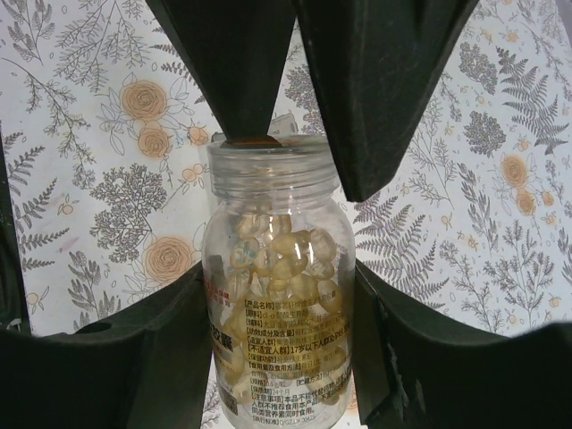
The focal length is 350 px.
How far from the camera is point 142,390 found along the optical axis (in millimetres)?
67

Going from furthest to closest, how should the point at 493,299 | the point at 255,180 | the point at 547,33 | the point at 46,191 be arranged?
the point at 547,33 > the point at 493,299 > the point at 46,191 > the point at 255,180

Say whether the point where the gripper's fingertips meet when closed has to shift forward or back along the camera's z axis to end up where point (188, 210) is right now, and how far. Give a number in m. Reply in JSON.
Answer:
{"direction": "forward", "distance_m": 0.162}

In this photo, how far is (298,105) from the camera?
360 millimetres

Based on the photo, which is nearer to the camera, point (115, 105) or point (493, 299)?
point (115, 105)

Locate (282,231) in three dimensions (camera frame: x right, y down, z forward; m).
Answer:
(-0.001, 0.004, 0.096)

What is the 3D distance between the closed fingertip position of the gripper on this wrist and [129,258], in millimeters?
193

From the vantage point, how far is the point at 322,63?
6.4 cm

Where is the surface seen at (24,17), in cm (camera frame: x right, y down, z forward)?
(-22.7, -17.4, 30.2)

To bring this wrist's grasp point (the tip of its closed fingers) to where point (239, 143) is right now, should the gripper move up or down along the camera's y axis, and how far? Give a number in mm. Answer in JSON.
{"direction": "up", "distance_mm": 40}

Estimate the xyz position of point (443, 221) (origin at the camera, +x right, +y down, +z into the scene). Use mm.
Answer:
(173, 3, 385)

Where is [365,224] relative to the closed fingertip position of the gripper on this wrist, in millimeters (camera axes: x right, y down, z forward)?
(81, -13, 208)

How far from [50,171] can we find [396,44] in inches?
12.13

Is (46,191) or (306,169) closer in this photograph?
(306,169)

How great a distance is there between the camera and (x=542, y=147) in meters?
0.45

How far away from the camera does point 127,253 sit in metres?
0.29

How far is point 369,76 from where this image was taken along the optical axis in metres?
0.07

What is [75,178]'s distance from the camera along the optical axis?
0.953 ft

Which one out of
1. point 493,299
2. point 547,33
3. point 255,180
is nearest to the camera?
point 255,180

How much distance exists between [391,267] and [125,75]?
31.3 centimetres

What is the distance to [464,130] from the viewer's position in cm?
41.6

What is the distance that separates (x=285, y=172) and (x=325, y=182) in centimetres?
1.4

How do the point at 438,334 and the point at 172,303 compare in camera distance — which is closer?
the point at 438,334

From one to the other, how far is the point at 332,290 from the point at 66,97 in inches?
12.18

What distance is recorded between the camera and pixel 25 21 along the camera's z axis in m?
0.30

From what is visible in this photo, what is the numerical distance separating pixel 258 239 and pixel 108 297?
23.7 cm

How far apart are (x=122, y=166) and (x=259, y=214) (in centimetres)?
25.0
